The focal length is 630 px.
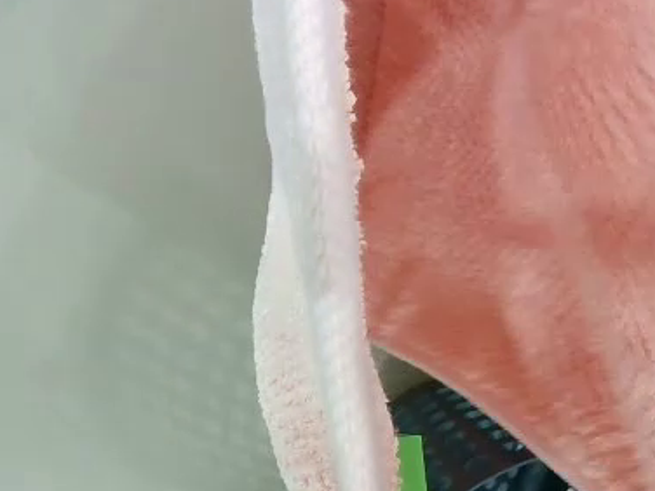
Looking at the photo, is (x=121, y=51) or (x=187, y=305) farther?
(x=187, y=305)

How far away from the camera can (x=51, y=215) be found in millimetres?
436

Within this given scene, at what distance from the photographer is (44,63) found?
41.7 centimetres

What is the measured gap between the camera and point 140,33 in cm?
42.6

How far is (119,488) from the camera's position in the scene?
1.568 ft

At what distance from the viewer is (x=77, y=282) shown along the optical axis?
0.447 meters

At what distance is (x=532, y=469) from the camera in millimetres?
528

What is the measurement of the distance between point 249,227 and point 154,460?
0.673 feet

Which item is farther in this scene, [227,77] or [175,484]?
[175,484]

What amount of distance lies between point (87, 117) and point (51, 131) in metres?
0.029

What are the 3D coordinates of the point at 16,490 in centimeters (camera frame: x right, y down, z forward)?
(-26.9, 20.0, 46.4)

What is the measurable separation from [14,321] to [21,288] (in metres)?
0.027

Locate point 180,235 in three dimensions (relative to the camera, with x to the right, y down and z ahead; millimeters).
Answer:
(-108, -8, 454)

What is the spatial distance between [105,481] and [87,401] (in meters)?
0.073

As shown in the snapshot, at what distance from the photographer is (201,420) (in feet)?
1.574

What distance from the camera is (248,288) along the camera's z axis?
46.8cm

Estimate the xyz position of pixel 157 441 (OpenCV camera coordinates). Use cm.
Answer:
(-13.8, 15.4, 47.7)

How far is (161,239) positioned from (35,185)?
0.341ft

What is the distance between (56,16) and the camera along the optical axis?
41.3cm

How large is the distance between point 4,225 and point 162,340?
0.494 ft
